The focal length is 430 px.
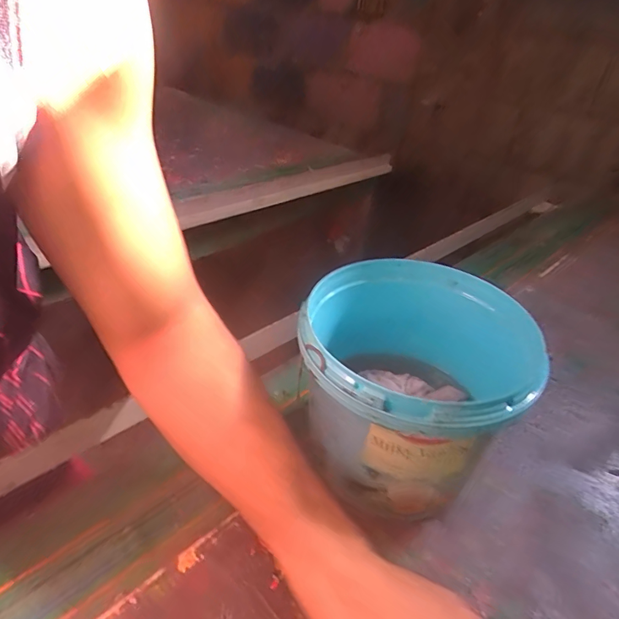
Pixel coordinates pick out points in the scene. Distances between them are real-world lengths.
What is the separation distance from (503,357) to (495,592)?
0.182m

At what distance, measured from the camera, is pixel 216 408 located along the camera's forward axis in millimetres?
307

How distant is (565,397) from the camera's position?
50.1 cm

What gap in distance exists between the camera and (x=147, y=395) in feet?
1.059

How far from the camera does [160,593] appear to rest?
0.309 metres

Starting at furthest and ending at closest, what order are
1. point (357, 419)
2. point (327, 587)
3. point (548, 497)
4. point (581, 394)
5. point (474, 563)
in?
point (581, 394)
point (548, 497)
point (474, 563)
point (357, 419)
point (327, 587)

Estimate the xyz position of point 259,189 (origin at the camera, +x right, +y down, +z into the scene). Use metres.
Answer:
(-0.127, -0.301, 1.090)

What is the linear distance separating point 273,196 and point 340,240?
1.860 ft

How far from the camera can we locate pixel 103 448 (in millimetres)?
420

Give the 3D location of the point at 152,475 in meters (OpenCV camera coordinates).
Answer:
(-0.145, 0.153, 0.399)

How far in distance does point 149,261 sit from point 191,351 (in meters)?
0.071

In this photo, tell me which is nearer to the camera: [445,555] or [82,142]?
[82,142]

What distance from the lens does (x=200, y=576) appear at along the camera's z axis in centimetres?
31.9

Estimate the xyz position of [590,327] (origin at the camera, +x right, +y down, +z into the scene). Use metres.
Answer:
(0.406, 0.026, 0.626)

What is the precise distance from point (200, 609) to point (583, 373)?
494mm

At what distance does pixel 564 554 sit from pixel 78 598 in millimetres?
371

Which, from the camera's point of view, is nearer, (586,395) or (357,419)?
(357,419)

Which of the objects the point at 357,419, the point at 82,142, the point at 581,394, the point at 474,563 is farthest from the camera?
the point at 581,394

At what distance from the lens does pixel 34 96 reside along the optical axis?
0.629 feet

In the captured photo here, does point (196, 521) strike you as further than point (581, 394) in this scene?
No

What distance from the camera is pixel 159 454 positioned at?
0.419m

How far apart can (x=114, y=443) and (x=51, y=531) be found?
0.093 m

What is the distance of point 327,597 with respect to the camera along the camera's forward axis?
0.244 metres
